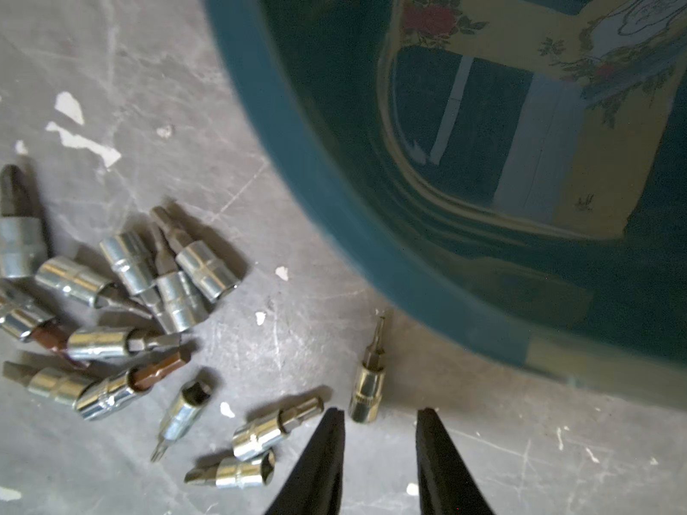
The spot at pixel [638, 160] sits 80 mm from the camera.
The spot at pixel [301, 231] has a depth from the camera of 103 mm.
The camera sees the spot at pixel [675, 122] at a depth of 77 mm.
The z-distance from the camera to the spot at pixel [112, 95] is 102 mm.
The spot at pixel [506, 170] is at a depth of 86 mm.
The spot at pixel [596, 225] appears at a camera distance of 85 mm.
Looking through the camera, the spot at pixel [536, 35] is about 79 mm away.
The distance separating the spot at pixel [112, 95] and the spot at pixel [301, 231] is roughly 72 mm.
